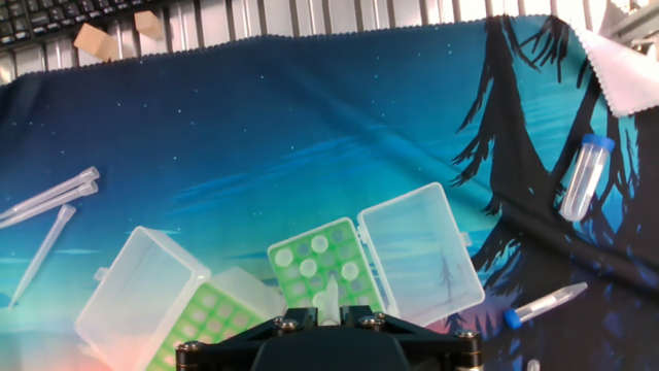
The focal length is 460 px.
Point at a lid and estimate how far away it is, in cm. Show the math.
Position in the image: (408, 227)
Endpoints: (395, 199), (442, 317)
Span in pixels = sqrt((442 - 395)**2 + (317 - 199)**2) = 127 px
Actual span ~ 15.6 cm
Depth = focal length * actual span / span in pixels = 460 * 15.6 / 127 = 56.5 cm
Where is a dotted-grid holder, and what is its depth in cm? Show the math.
Position in the image: (321, 254)
Endpoints: (283, 294), (366, 262)
Span in pixels = sqrt((366 - 283)**2 + (294 - 262)**2) = 89 px
Actual span ~ 8.5 cm
Depth = focal length * actual span / span in pixels = 460 * 8.5 / 89 = 43.9 cm
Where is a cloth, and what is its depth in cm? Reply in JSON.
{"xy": [250, 137], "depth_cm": 58.2}
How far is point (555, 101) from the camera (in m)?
0.57
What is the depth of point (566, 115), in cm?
57.4
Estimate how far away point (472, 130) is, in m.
0.58
